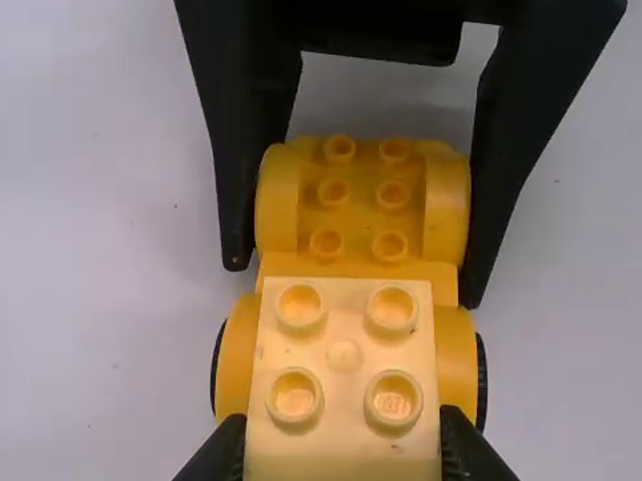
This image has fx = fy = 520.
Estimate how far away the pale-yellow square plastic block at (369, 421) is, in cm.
8.5
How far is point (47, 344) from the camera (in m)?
0.148
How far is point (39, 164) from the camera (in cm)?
18.3
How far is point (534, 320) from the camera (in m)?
0.146
